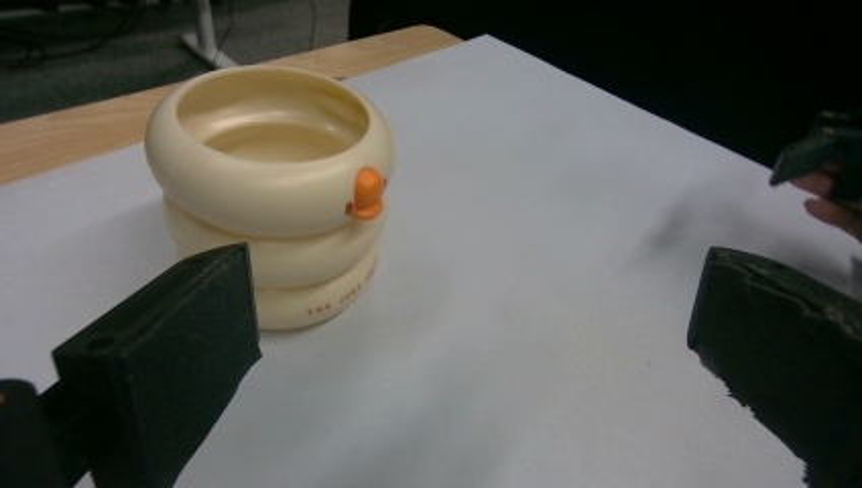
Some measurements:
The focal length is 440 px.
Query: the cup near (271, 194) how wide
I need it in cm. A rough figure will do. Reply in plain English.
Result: A gripper closing on the cup near (271, 194) needs an opening of about 10 centimeters.
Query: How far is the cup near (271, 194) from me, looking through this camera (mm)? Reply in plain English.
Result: From the viewpoint of this photo, the cup near (271, 194) is 162 millimeters away.
